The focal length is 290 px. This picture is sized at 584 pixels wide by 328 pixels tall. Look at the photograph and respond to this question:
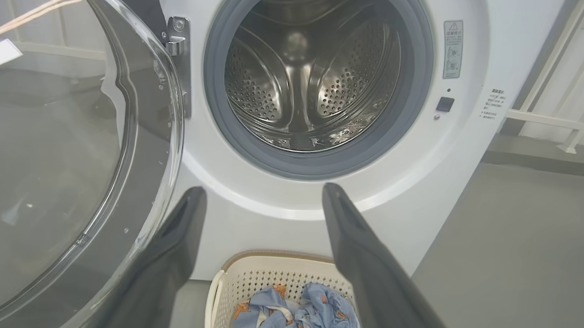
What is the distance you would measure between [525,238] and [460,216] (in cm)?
19.5

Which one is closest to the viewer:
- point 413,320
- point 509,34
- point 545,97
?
point 413,320

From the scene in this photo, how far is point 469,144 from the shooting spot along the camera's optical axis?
1.571 feet

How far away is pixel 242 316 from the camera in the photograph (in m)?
0.56

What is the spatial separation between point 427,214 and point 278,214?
0.27 m

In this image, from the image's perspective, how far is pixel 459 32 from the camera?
39.5 centimetres

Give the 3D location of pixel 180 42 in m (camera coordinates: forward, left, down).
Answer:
(0.356, 0.142, -0.154)

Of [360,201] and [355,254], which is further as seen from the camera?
[360,201]

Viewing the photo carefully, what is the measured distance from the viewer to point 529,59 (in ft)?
1.33

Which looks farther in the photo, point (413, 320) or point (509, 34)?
point (509, 34)

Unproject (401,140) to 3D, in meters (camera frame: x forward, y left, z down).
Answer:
(0.489, -0.176, -0.038)

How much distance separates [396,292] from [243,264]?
1.738ft

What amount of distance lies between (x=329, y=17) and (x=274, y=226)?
1.557 feet

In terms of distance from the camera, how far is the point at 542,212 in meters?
1.10

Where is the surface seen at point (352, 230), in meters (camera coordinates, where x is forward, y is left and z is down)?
(0.086, -0.017, 0.019)

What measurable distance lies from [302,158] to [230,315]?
0.32 m

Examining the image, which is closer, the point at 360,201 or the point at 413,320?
the point at 413,320

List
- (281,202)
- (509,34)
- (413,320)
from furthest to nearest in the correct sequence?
(281,202), (509,34), (413,320)

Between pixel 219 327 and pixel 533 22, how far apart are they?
24.56 inches

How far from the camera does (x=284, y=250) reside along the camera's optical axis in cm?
58.4

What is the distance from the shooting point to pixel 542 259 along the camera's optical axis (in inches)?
35.09

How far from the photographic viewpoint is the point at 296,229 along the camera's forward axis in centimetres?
55.4

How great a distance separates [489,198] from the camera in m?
1.13
